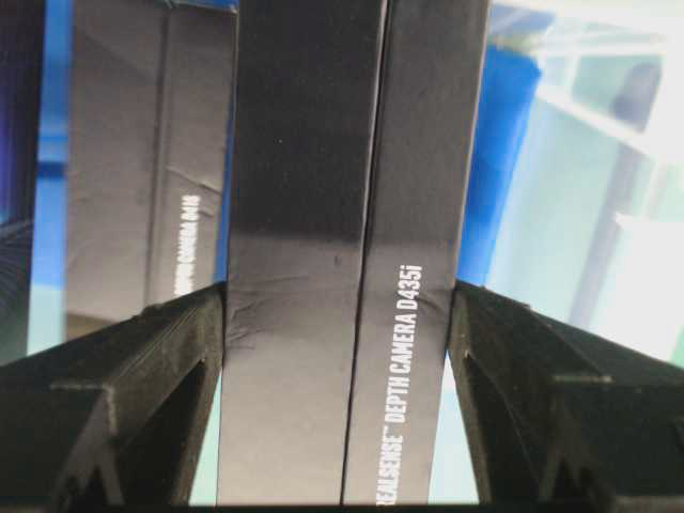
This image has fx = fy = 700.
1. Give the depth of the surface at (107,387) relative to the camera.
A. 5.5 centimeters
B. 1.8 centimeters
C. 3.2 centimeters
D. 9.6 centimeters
D
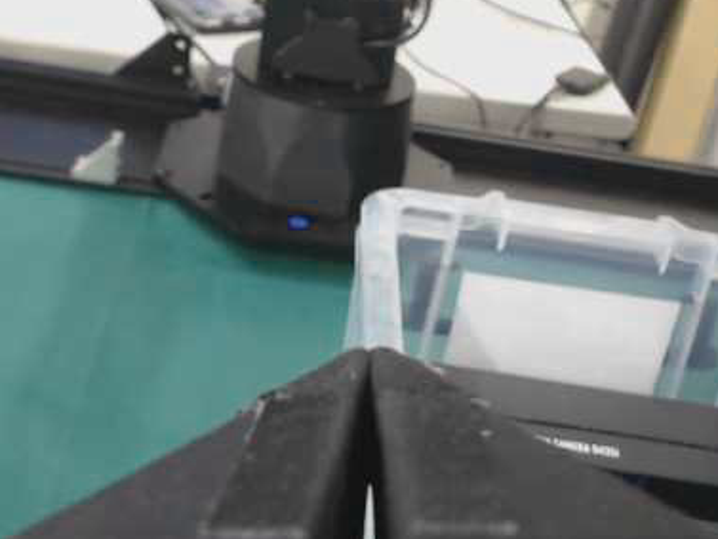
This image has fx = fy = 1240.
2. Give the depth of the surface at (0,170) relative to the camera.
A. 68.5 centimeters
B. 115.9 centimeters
A
